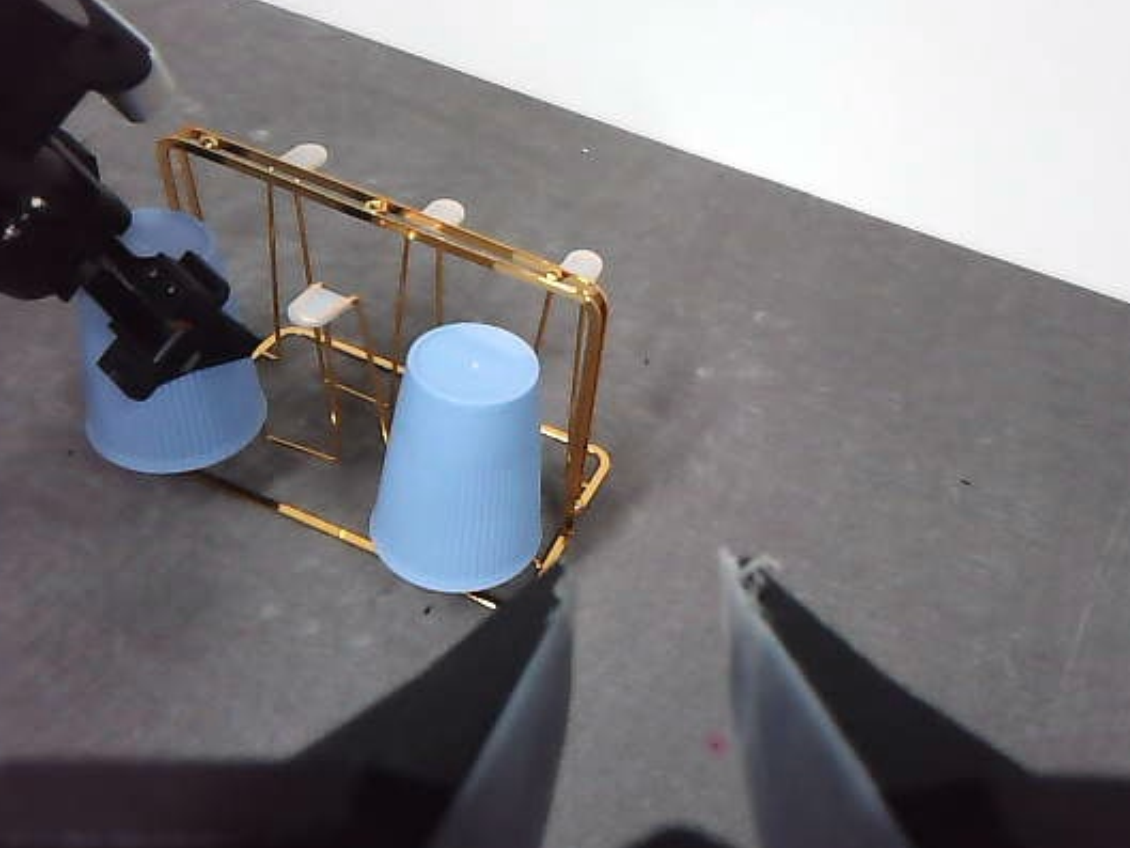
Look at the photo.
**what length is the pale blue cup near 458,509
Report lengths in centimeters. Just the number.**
12.2

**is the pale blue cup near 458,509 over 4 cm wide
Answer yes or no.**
yes

